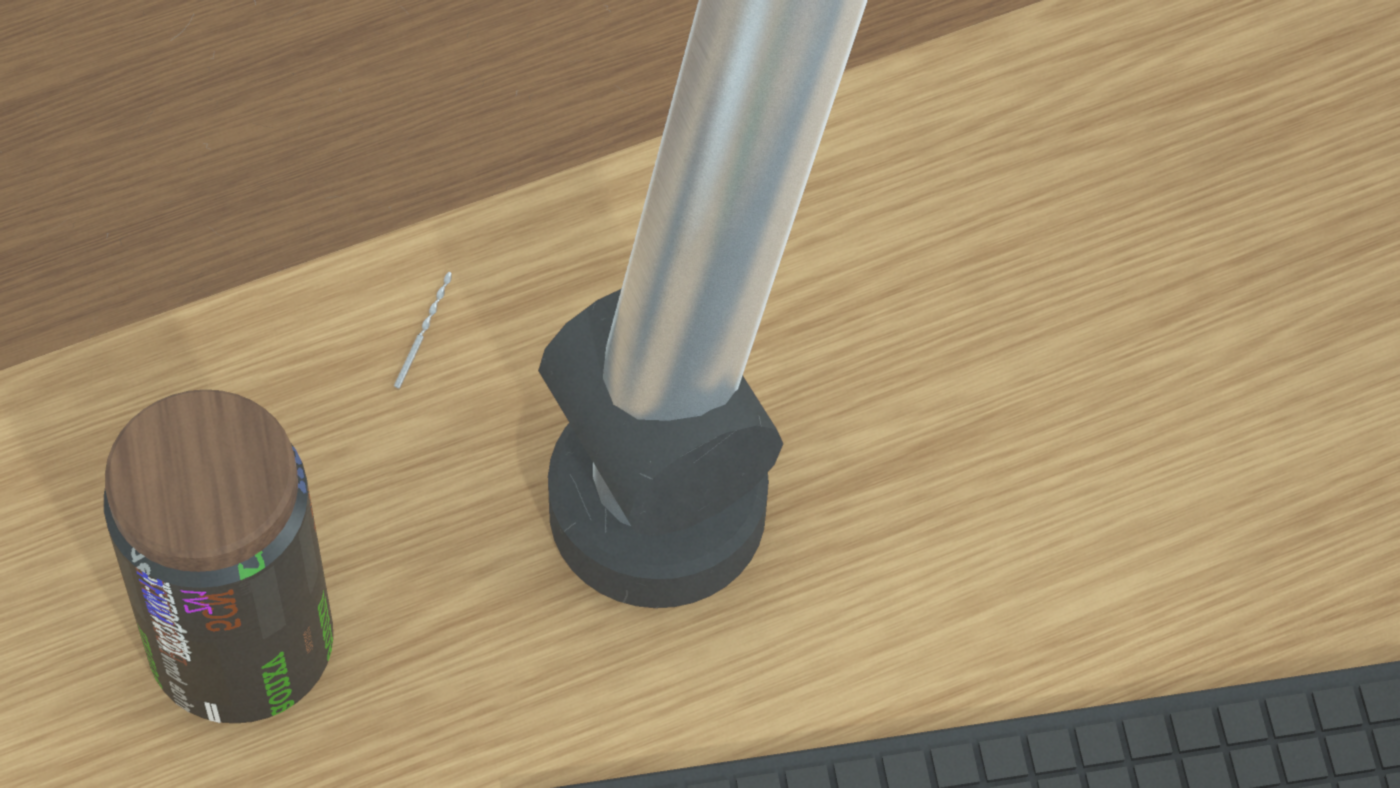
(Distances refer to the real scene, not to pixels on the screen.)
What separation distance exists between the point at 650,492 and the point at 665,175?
0.152 metres

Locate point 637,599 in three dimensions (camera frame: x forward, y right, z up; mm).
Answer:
(1300, -25, -81)

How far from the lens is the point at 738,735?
1.284m

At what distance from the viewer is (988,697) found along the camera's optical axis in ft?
4.247

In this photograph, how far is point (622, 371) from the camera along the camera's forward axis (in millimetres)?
1203

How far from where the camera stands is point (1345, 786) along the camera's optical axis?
49.66 inches

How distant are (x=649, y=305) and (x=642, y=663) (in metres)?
0.193

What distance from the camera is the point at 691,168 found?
1096 mm

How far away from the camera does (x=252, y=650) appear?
122.1cm

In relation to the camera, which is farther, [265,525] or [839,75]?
[265,525]

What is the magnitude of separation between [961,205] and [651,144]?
0.445 feet

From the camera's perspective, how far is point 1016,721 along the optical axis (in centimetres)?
127.5

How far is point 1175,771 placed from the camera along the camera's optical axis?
1263 millimetres

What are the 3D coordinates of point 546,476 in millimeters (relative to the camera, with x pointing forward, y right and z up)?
(1337, -62, -34)

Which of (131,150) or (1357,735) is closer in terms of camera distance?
(1357,735)

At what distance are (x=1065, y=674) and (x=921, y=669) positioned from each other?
57 mm

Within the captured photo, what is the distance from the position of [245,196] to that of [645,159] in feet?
3.673

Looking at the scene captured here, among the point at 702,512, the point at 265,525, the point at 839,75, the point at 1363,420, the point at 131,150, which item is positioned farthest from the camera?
the point at 131,150

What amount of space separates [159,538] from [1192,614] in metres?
0.420

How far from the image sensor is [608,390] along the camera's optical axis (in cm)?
122.2

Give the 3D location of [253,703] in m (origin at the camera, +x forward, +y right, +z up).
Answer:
(1.261, -0.171, -0.119)

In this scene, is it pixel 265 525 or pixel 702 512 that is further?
pixel 702 512

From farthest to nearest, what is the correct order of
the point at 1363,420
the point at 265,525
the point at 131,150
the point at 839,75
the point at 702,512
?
the point at 131,150 → the point at 1363,420 → the point at 702,512 → the point at 265,525 → the point at 839,75
